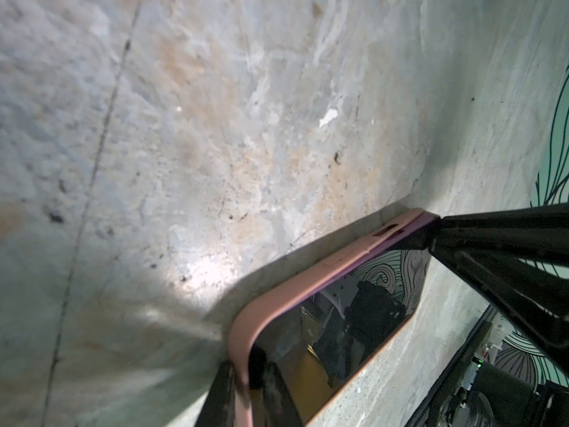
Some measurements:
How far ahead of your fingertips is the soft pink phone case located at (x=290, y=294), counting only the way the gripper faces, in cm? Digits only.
1.3
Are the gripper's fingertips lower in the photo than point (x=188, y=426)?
no
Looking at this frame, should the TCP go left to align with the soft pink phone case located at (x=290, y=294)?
no
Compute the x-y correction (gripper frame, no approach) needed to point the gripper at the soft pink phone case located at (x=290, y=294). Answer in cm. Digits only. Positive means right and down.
(1.7, -2.4)
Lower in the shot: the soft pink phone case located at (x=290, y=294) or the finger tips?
the finger tips
